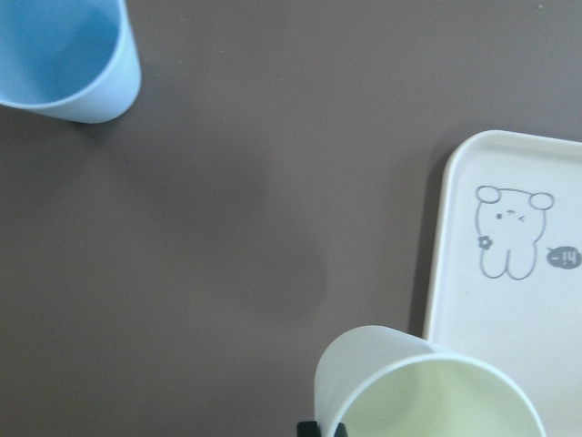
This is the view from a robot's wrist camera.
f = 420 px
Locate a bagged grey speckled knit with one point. I can't spot any bagged grey speckled knit.
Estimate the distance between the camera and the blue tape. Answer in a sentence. I don't see the blue tape anywhere in the frame.
